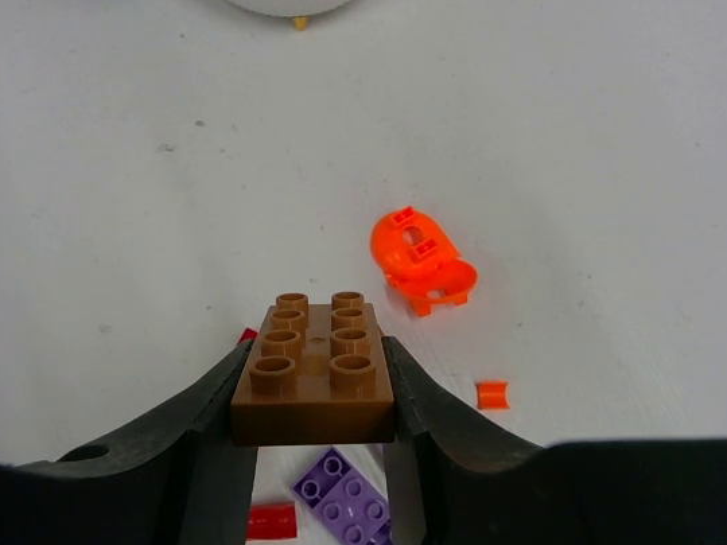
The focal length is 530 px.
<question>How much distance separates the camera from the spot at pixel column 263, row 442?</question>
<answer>4.2 inches.</answer>
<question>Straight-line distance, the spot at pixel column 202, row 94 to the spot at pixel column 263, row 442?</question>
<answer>11.9 inches.</answer>
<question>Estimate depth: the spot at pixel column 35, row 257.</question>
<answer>12.1 inches.</answer>
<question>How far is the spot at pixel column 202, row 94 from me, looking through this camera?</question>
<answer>13.9 inches.</answer>
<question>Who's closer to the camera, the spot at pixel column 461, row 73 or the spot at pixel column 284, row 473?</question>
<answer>The spot at pixel column 284, row 473.</answer>
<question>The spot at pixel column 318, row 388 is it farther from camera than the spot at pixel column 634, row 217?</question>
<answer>No.</answer>
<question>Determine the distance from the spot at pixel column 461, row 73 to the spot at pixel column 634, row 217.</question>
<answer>6.1 inches.</answer>
